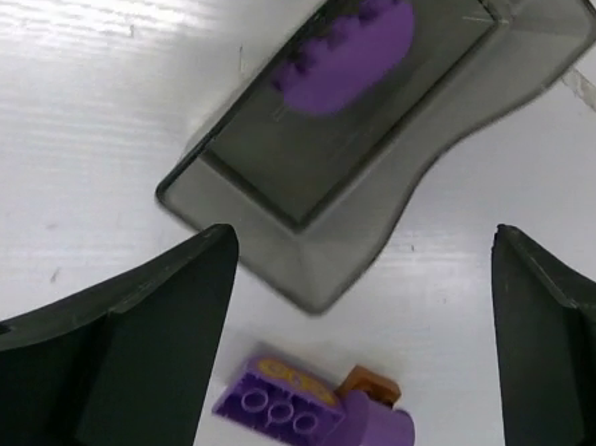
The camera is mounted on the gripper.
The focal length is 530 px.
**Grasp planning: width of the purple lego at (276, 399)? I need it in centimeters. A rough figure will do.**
Somewhere near 4 centimeters.

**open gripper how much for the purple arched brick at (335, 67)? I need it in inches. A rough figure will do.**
Approximately 1 inch.

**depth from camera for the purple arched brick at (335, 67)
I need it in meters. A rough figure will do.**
The camera is 0.21 meters from the purple arched brick at (335, 67).

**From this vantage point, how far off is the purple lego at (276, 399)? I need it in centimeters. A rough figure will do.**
The camera is 27 centimeters from the purple lego at (276, 399).

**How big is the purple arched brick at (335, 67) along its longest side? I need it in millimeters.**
close to 61 millimeters

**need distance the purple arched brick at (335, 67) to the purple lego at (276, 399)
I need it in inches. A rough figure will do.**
7 inches or so.

